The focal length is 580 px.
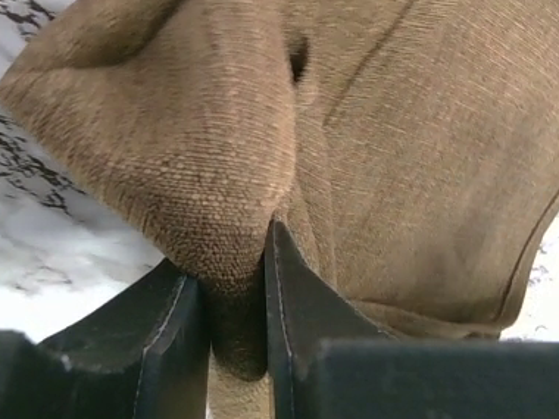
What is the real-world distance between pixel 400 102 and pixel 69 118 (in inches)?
4.10

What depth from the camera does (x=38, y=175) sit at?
128 mm

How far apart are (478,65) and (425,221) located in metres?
0.06

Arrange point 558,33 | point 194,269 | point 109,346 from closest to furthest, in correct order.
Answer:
1. point 109,346
2. point 194,269
3. point 558,33

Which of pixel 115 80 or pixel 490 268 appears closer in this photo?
pixel 115 80

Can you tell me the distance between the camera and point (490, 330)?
301mm

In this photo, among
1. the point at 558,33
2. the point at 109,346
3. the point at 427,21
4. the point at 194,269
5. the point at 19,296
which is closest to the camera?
the point at 109,346

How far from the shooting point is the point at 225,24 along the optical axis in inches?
4.66

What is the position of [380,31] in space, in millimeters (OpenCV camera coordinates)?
(28, -50, 158)

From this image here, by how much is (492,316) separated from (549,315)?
0.279 ft

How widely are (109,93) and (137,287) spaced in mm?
41

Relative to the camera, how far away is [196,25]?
118mm

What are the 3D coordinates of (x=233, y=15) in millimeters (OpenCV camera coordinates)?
(-10, -41, 119)

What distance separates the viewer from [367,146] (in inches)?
7.06

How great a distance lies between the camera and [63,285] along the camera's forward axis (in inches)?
5.82

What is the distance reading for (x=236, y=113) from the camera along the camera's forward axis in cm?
11.4

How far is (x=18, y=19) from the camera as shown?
0.11 metres

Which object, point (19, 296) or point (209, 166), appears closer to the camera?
point (209, 166)

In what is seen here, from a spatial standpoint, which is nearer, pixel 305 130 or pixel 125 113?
pixel 125 113

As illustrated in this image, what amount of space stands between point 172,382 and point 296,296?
29 mm

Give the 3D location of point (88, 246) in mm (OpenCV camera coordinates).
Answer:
(-48, 9, 145)

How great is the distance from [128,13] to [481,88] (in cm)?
13.1

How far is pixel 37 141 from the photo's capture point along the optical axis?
115 mm
